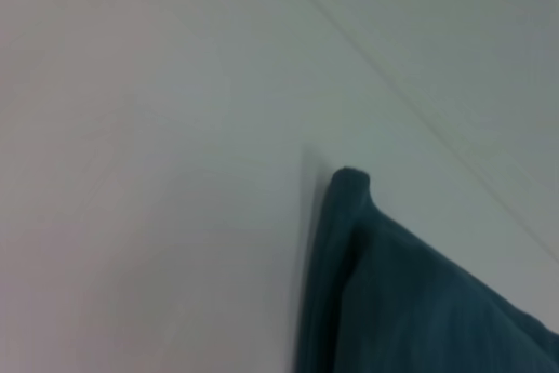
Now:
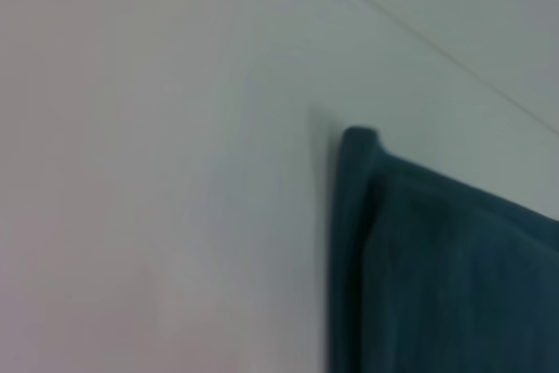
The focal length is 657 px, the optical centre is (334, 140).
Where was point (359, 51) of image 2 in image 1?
[354, 104]
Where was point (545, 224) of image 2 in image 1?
[512, 310]
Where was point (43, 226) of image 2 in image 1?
[27, 190]
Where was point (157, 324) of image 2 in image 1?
[127, 321]
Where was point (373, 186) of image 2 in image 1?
[358, 231]
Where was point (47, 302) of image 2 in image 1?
[16, 269]
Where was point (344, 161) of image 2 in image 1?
[331, 201]
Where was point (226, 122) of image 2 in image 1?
[224, 136]
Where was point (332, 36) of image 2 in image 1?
[331, 83]
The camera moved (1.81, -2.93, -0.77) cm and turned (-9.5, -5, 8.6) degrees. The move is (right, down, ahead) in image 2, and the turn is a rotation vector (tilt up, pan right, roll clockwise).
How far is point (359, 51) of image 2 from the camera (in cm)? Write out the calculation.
In image 1: (354, 104)
Lens distortion: small
Without the rotation = (354, 104) rotated by (9.5, 5, -8.6) degrees = (399, -15)
Shift in y = -15 - 51 = -66 px
Pixels from centre = -15 - 140 = -155 px
Depth = (focal length * move down - pixels from centre * move ahead) / shift = (657 * (-2.93) - (-155) * (-0.77)) / (-66) = (-1925.01 - 119.35) / (-66) = -2044.36 / (-66) = 31.0 cm
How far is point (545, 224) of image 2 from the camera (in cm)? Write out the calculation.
In image 1: (512, 310)
Lens distortion: small
Without the rotation = (512, 310) rotated by (9.5, 5, -8.6) degrees = (585, 169)
Shift in y = 169 - 224 = -55 px
Pixels from centre = 169 - 140 = 29 px
Depth = (focal length * move down - pixels from centre * move ahead) / shift = (657 * (-2.93) - 29 * (-0.77)) / (-55) = (-1925.01 - (-22.33)) / (-55) = -1902.68 / (-55) = 34.6 cm
